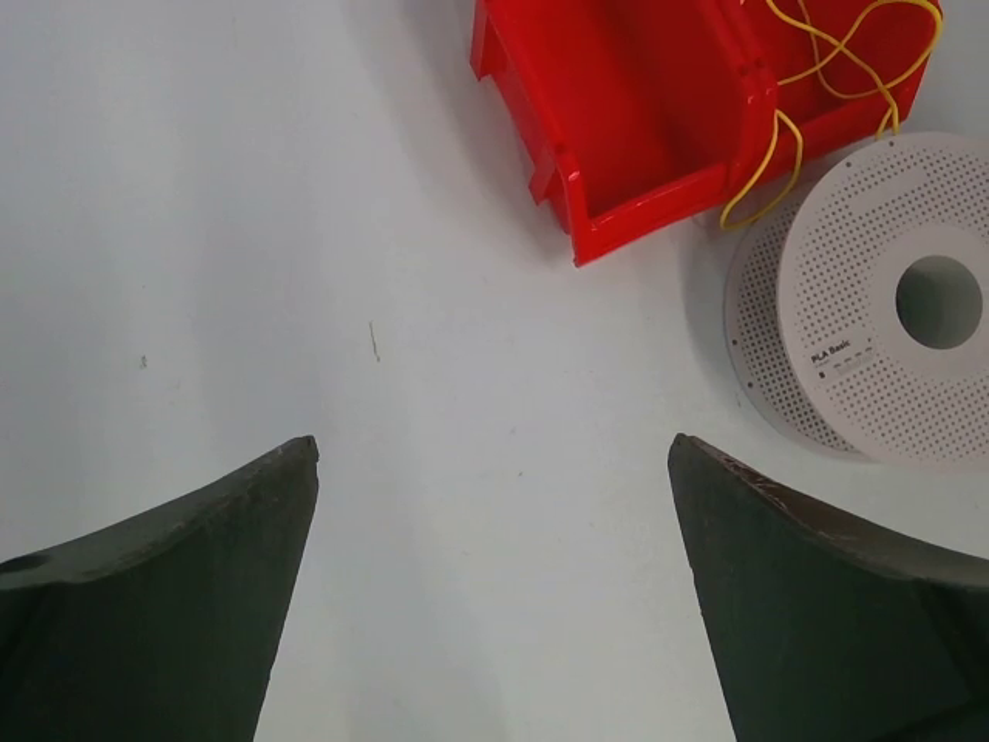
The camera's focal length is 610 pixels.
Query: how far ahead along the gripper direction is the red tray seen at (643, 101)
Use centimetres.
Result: 31
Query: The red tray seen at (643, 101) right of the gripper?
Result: Yep
